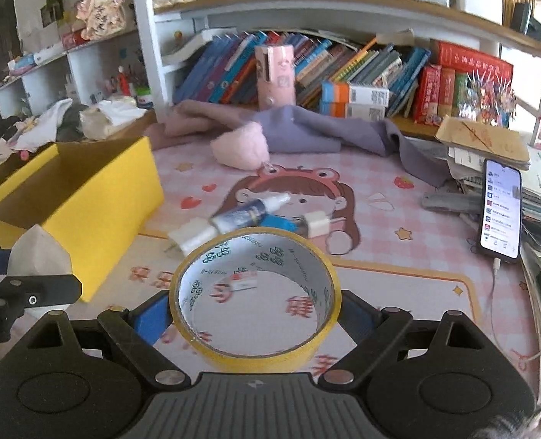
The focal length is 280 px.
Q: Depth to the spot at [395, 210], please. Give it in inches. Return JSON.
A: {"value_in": 15.8}
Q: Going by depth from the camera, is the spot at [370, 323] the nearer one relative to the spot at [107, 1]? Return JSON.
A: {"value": true}
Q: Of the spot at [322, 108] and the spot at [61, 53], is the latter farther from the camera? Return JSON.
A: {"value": true}
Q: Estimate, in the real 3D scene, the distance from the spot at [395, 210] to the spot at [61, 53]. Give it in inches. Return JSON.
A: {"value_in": 44.0}
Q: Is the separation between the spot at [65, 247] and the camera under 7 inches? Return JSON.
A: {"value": false}
